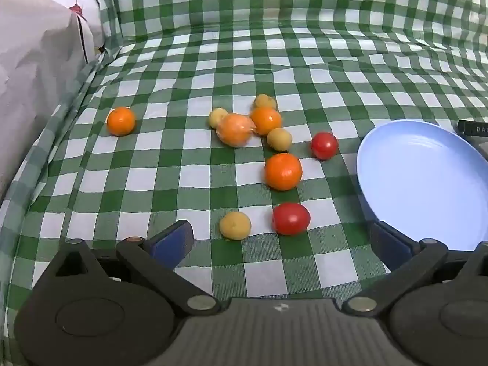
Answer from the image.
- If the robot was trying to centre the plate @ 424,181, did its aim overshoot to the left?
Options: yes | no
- yes
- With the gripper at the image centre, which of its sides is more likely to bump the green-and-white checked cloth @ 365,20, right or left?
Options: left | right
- right
